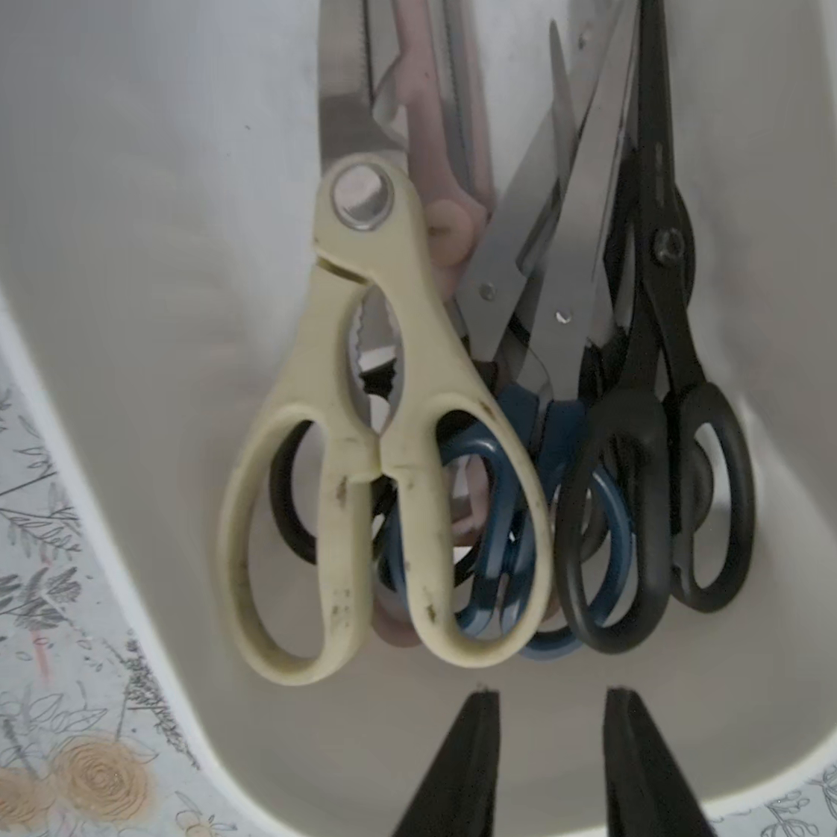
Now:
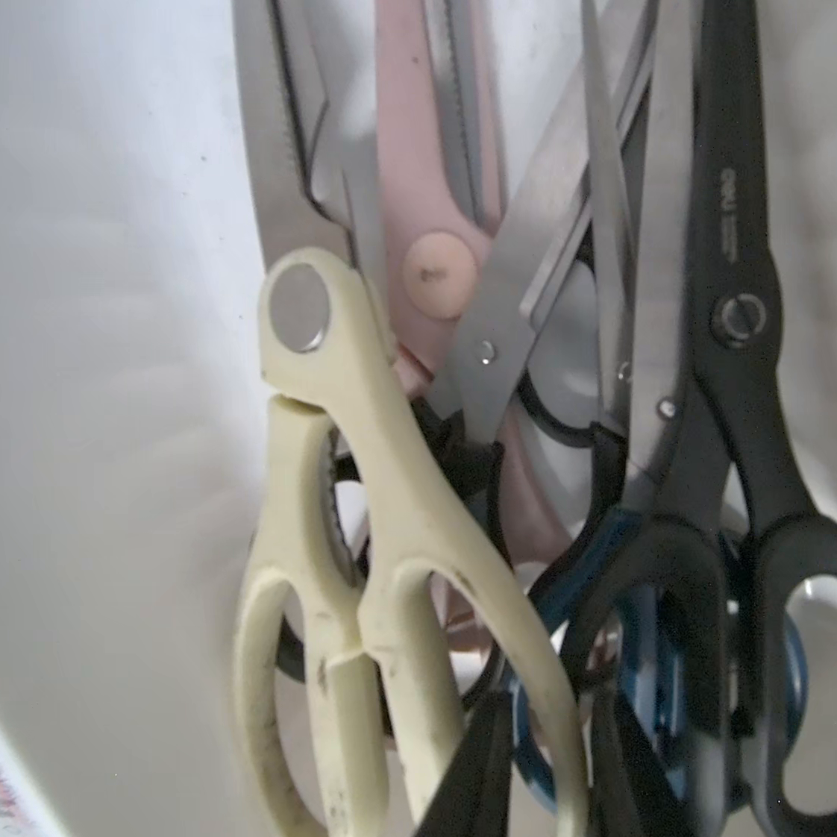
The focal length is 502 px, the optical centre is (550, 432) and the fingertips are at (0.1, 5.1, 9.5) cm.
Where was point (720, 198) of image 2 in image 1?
[654, 163]
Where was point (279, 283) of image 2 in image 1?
[342, 173]
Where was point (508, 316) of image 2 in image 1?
[505, 264]
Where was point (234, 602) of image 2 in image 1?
[239, 440]
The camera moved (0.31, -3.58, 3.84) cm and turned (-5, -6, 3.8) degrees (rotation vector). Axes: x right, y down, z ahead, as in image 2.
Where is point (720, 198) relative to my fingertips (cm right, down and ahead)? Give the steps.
In image 1: (654, 163)
Lens distortion: small, but non-square pixels can throw off triangulation
Depth ~ 9.2 cm
Right of the camera ~ 3.1 cm
Down from the camera ~ -4.0 cm
Offset = (right, down, depth) - fingertips = (3.1, -4.0, 9.2) - (0.1, 5.1, 9.5) = (3.0, -9.1, -0.3) cm
Between the fingers? no
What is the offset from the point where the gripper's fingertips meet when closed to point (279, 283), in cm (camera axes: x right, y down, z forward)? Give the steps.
In image 1: (342, 173)
Lens distortion: small, but non-square pixels can throw off triangulation
Depth ~ 8.5 cm
Right of the camera ~ -4.6 cm
Down from the camera ~ -2.3 cm
Offset = (right, down, depth) - fingertips = (-4.6, -2.3, 8.5) - (0.1, 5.1, 9.5) = (-4.7, -7.4, -1.0) cm
Between the fingers? no
